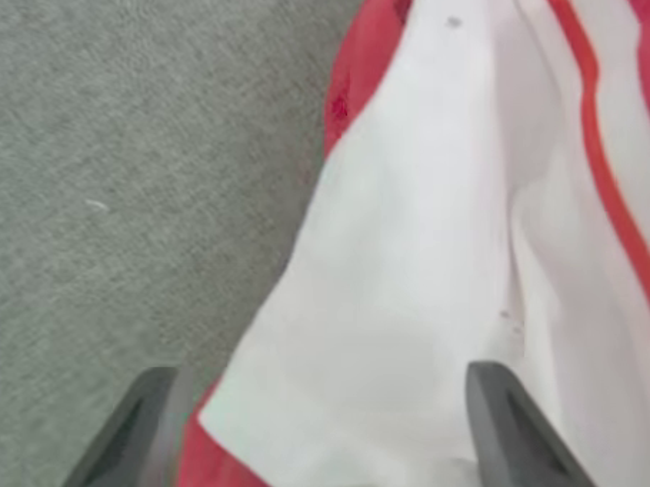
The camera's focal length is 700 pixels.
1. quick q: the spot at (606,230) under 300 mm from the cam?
yep
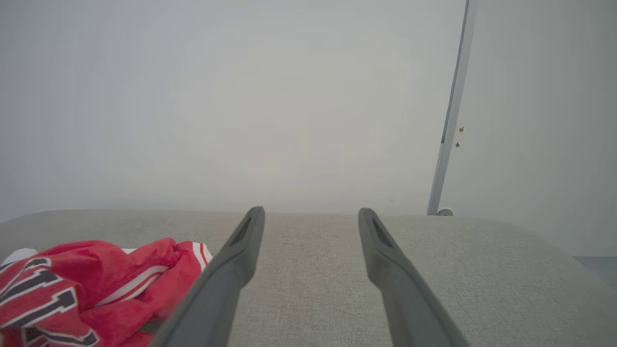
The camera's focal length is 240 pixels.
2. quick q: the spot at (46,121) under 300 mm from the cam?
nope
